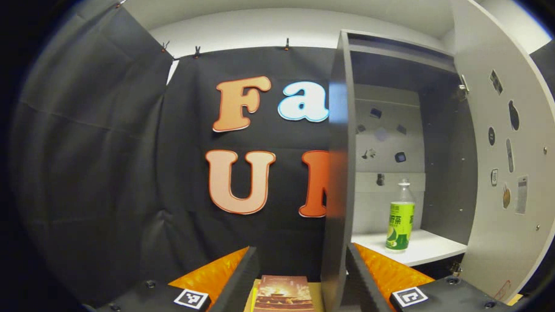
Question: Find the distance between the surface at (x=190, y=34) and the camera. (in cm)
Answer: That's 139.0 centimetres.

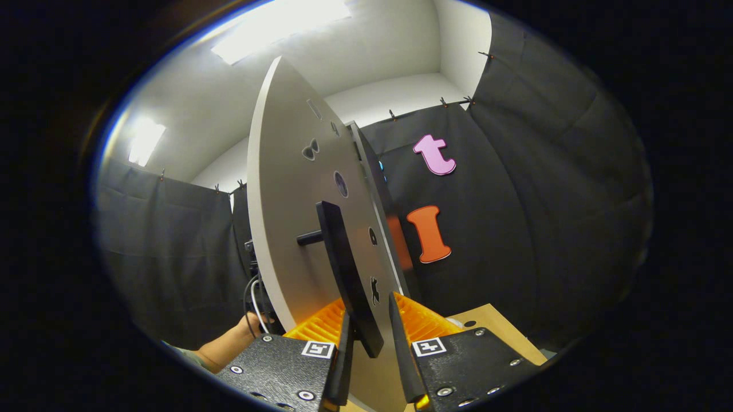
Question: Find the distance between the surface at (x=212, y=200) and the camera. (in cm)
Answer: That's 74.7 centimetres.

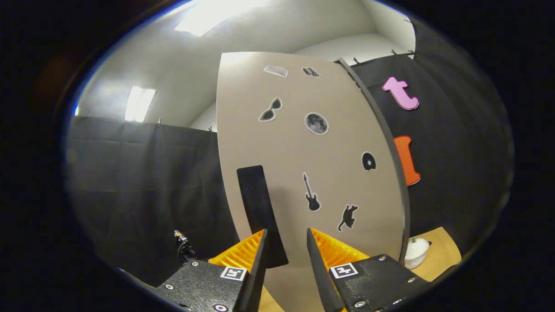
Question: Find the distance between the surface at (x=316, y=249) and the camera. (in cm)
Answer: That's 8.6 centimetres.

